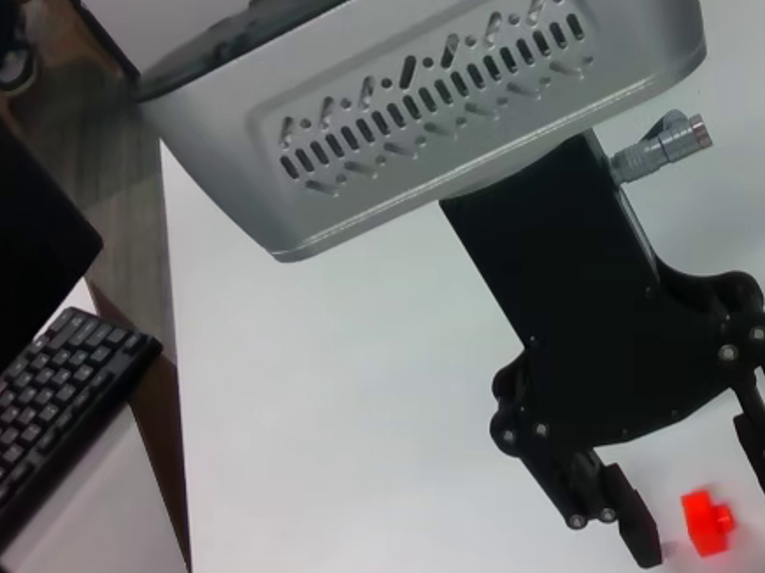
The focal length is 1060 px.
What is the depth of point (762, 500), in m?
0.35
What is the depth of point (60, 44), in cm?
238.6
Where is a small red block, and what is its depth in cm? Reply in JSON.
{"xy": [713, 523], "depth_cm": 34.1}
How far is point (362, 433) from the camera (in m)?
0.44
